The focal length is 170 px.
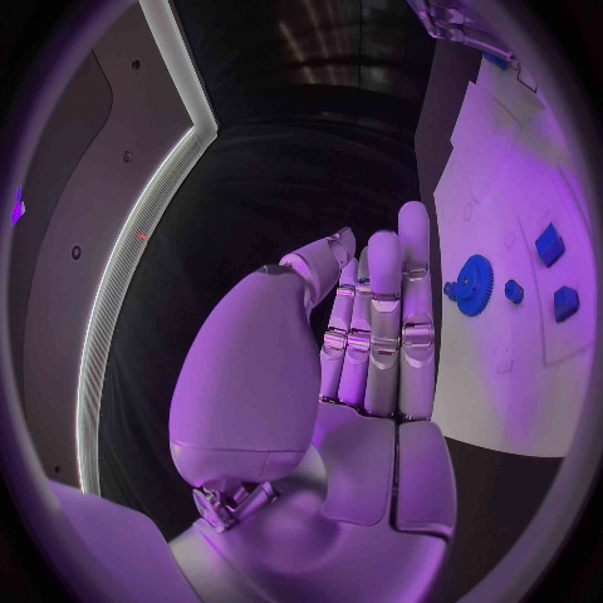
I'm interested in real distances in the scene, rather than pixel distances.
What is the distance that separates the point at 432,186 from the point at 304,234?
0.49 meters

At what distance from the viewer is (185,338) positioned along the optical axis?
26.28 inches

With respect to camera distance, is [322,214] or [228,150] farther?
[228,150]

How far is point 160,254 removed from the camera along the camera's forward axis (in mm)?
793

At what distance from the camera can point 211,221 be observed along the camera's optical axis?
781 mm

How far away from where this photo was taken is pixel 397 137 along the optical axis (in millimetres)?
751

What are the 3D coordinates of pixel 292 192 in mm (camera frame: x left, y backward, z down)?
(56, -747, -421)

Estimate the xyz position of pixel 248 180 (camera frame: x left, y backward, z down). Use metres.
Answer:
(0.302, -0.807, -0.535)

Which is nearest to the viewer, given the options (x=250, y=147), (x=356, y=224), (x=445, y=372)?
(x=445, y=372)

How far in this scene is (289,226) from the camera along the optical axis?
70.9 centimetres

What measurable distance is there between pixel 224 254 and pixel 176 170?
2.572ft

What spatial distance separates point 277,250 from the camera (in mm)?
693

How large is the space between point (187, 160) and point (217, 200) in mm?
522

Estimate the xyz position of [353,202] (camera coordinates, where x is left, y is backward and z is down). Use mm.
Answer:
(-222, -691, -358)

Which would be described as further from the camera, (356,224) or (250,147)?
(250,147)

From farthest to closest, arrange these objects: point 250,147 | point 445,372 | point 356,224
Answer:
point 250,147
point 356,224
point 445,372

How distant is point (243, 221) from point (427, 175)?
0.75 meters

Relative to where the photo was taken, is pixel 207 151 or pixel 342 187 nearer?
pixel 342 187

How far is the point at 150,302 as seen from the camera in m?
0.73

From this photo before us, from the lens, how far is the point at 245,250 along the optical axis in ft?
2.34

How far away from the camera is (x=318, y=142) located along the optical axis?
0.80 m

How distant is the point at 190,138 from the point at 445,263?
152.7cm

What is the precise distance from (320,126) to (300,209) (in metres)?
0.56
